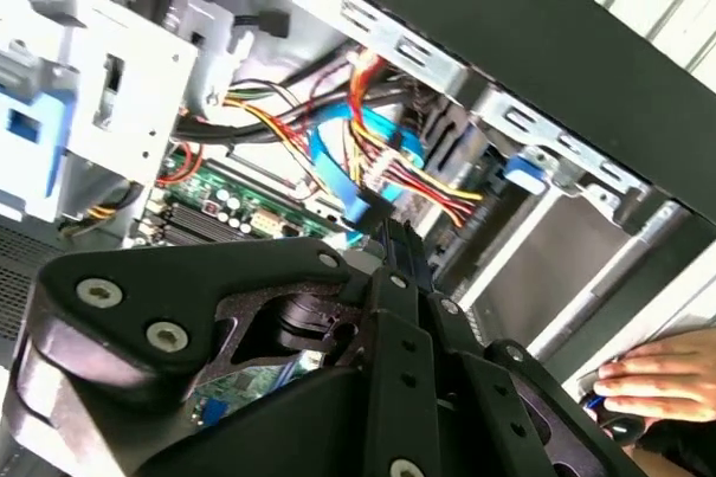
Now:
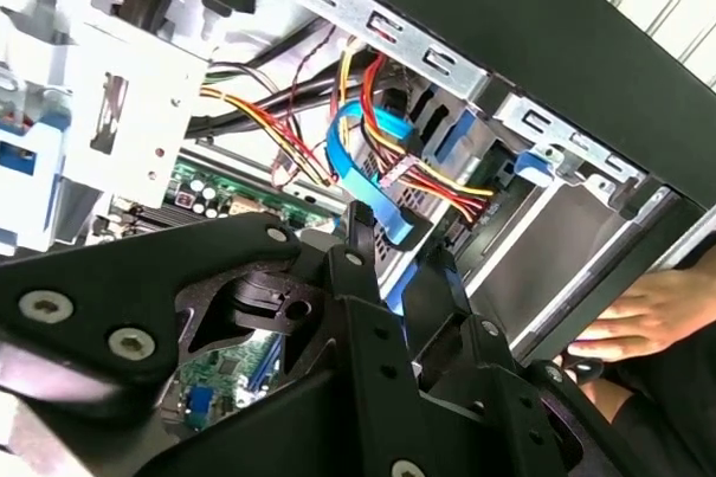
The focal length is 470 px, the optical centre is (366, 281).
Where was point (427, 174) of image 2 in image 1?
[412, 172]
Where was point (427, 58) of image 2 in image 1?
[401, 48]
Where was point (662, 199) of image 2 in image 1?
[670, 215]
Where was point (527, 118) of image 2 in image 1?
[508, 115]
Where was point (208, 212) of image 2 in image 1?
[231, 221]
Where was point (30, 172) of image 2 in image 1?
[35, 140]
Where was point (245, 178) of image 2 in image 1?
[270, 192]
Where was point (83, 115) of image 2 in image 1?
[87, 93]
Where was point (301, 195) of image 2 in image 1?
[323, 214]
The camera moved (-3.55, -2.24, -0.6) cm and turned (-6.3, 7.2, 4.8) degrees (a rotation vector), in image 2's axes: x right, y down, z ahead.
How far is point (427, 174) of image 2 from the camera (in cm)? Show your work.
In image 1: (412, 172)
Lens distortion: small
Without the rotation = (412, 172) rotated by (6.3, -7.2, -4.8) degrees = (342, 115)
Shift in x = 342 - 427 = -85 px
Pixels from centre = 342 - 366 = -24 px
Depth = (focal length · move right - pixels from centre · move ahead) / shift = (470 · (-3.55) - (-24) · (-0.6)) / (-85) = (-1668.5 - 14.4) / (-85) = -1682.9 / (-85) = 19.8 cm
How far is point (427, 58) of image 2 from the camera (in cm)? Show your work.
In image 1: (401, 48)
Lens distortion: small
Without the rotation = (401, 48) rotated by (6.3, -7.2, -4.8) degrees = (319, -20)
Shift in x = 319 - 427 = -108 px
Pixels from centre = 319 - 366 = -47 px
Depth = (focal length · move right - pixels from centre · move ahead) / shift = (470 · (-3.55) - (-47) · (-0.6)) / (-108) = (-1668.5 - 28.2) / (-108) = -1696.7 / (-108) = 15.7 cm
